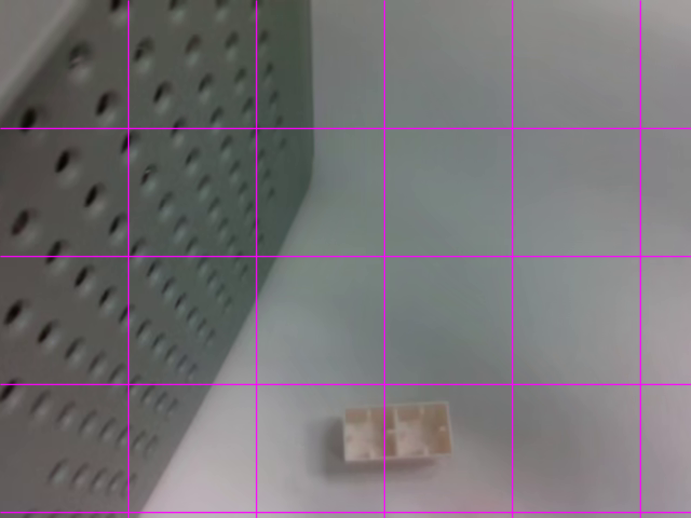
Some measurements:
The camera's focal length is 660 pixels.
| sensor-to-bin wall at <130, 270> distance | 121 millimetres |
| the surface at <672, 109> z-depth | 243 millimetres |
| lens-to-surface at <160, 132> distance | 112 millimetres |
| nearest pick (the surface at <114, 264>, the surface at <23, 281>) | the surface at <23, 281> |
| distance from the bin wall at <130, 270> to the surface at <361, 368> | 107 millimetres |
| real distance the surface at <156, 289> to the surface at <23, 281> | 41 millimetres |
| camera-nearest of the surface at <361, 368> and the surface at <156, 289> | the surface at <156, 289> |
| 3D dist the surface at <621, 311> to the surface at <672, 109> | 82 millimetres |
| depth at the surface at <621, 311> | 217 millimetres |
